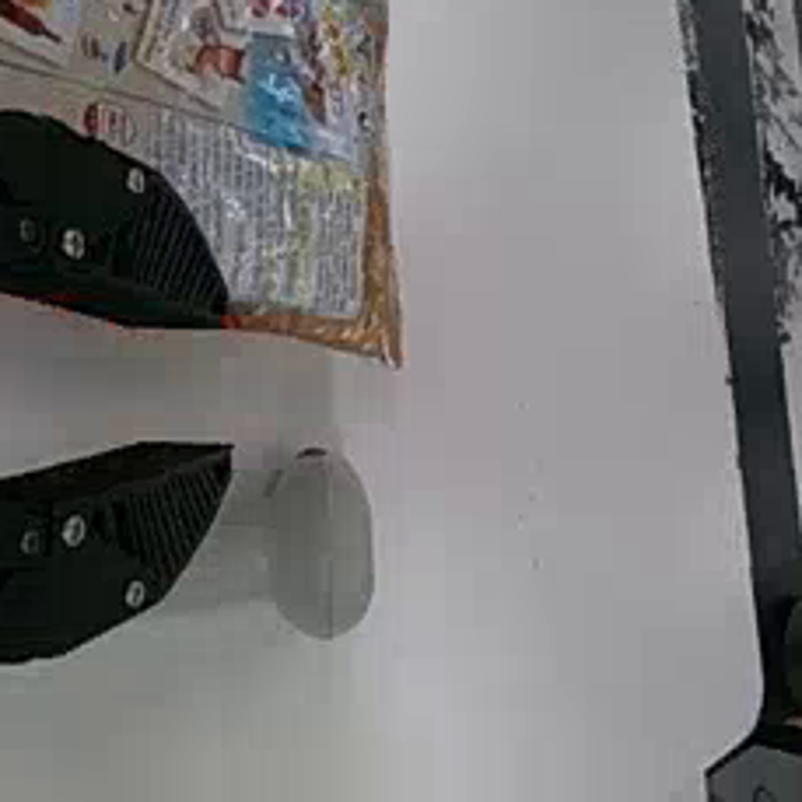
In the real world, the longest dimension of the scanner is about 6.5 centimeters.
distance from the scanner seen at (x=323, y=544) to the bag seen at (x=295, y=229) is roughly 11.9 centimeters
